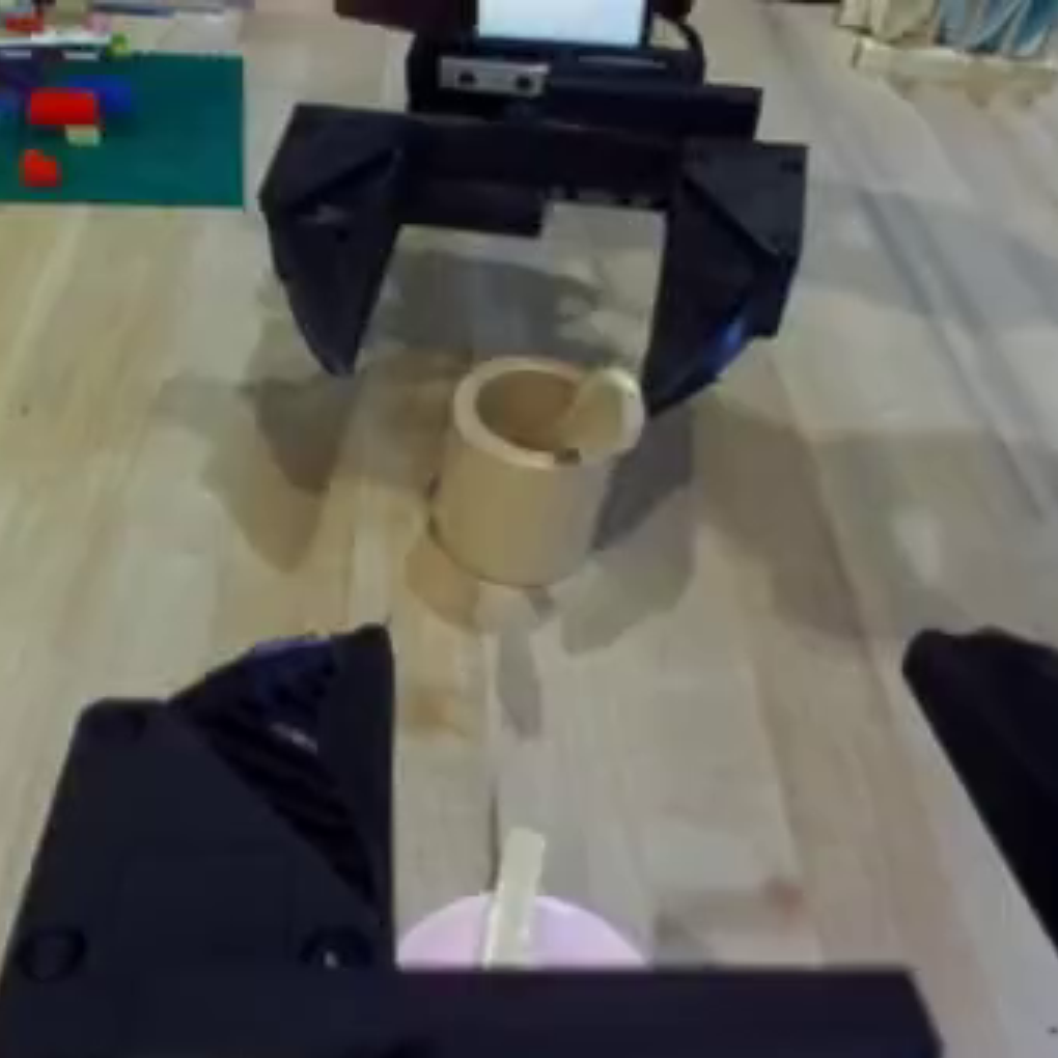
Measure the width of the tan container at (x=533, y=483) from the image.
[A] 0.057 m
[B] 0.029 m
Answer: [A]
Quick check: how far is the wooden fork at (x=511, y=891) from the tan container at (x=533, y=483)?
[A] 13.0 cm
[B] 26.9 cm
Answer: [A]
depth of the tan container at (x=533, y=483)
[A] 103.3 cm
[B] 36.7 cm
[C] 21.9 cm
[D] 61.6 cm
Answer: [B]
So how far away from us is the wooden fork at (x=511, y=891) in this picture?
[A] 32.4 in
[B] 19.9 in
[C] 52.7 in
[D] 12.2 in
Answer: [D]
